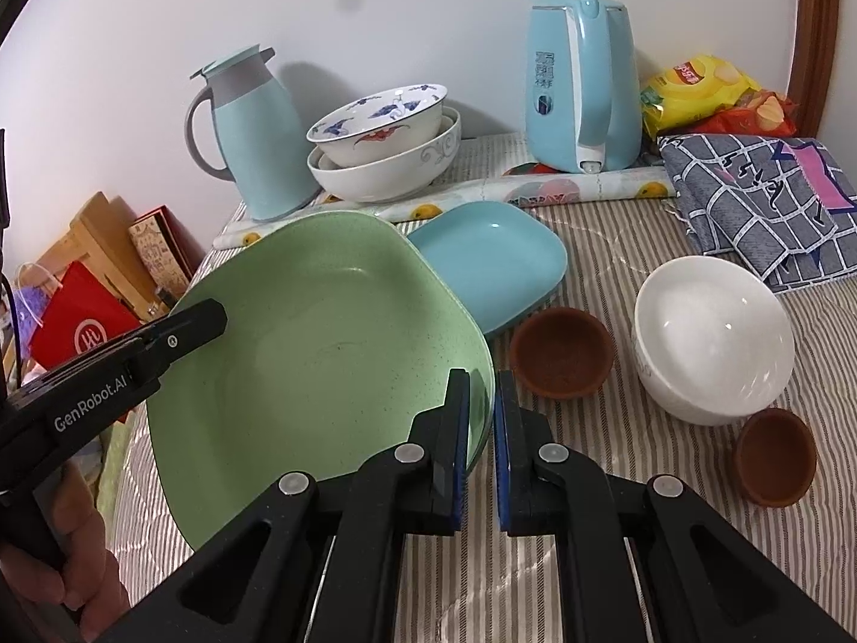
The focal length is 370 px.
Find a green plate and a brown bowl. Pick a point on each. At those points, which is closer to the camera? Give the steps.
Green plate: pixel (344, 337), depth ≈ 16.1 cm
Brown bowl: pixel (562, 353), depth ≈ 26.1 cm
Comparison: 16.1 < 26.1
Closer to the camera: green plate
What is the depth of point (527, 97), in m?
0.399
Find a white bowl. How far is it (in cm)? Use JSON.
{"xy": [377, 127], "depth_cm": 33.7}
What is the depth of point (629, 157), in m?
0.392
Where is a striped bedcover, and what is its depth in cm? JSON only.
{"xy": [471, 581], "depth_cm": 17.6}
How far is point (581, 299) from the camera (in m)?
0.304
